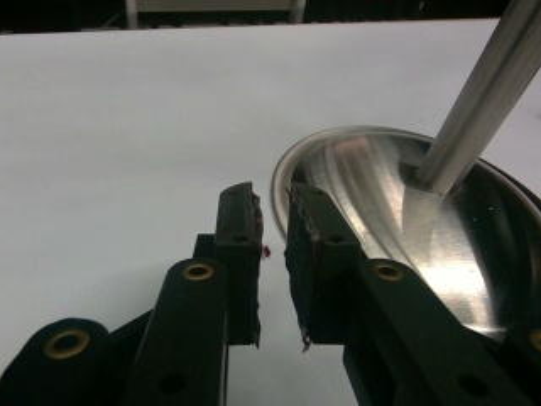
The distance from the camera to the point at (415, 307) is 2.5 inches.
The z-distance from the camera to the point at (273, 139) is 8.6 inches.
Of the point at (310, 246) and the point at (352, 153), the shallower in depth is the point at (310, 246).
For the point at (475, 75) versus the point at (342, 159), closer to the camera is the point at (475, 75).
